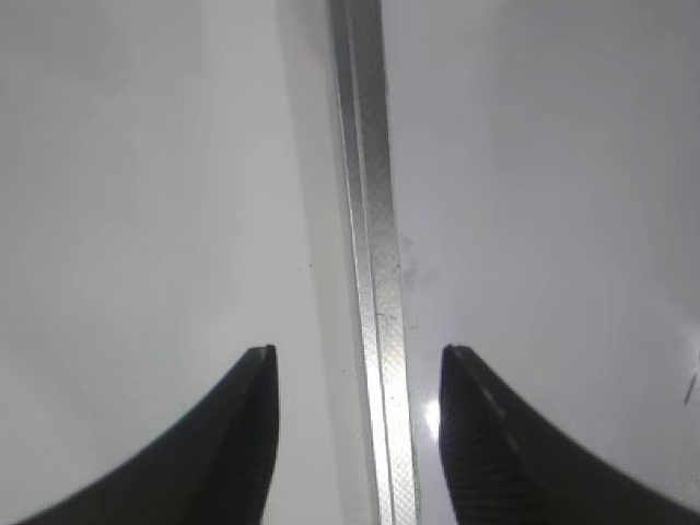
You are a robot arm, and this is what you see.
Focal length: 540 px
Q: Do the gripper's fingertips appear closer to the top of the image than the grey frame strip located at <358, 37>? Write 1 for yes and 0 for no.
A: 0
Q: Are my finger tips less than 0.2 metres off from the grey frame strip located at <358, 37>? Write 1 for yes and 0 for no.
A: 1
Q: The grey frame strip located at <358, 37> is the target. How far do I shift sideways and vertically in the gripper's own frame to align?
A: 0.001 metres left, 0.076 metres up
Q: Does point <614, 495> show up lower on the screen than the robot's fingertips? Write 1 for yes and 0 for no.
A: 1
